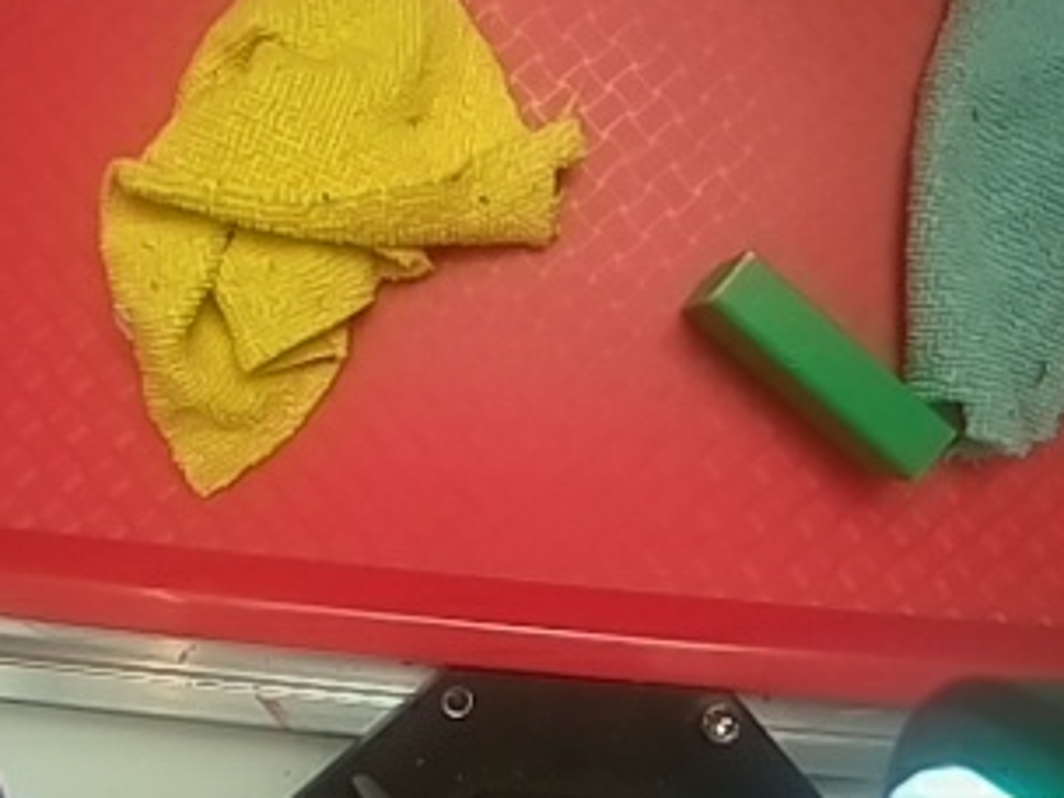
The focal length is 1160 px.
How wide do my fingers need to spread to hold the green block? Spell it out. two centimetres
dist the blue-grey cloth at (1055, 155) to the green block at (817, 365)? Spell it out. eight centimetres
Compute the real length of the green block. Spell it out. six centimetres
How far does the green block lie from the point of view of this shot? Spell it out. twenty-five centimetres
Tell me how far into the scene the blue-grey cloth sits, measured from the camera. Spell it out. twenty-seven centimetres
